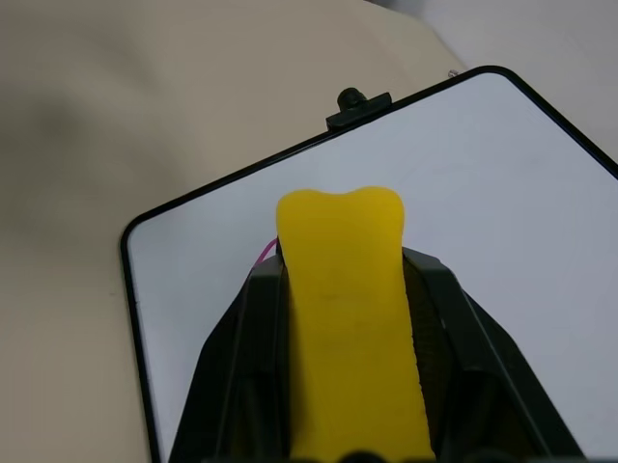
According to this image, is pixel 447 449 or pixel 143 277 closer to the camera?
pixel 447 449

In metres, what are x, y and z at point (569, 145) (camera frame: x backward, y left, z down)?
(-0.131, -0.092, -0.030)

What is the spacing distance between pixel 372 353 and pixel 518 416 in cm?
2.9

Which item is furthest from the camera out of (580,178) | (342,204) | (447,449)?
(580,178)

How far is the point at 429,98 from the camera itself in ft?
0.500

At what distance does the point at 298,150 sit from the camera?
0.156 metres

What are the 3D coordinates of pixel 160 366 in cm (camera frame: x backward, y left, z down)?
(-12.0, 4.6, 4.3)

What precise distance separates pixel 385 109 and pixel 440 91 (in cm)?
2.3

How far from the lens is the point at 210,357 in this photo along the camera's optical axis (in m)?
0.065

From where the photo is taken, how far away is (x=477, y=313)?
72 mm

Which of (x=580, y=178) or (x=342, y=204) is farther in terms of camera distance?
(x=580, y=178)

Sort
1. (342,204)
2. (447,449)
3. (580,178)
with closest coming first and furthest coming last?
(447,449) → (342,204) → (580,178)

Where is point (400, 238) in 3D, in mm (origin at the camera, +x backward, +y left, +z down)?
(-92, -23, 2)

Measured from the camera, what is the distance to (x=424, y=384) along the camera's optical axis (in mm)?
75

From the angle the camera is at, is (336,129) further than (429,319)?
Yes

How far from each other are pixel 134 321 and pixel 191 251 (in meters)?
0.031

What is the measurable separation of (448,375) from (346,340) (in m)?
0.023

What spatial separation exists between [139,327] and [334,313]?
0.258 feet

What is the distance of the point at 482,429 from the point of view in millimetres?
63

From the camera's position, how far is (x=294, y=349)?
0.262ft

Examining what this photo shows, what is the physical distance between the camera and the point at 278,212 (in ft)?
0.313

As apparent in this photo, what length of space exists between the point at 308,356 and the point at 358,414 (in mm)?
15

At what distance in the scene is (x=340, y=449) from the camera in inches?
2.82
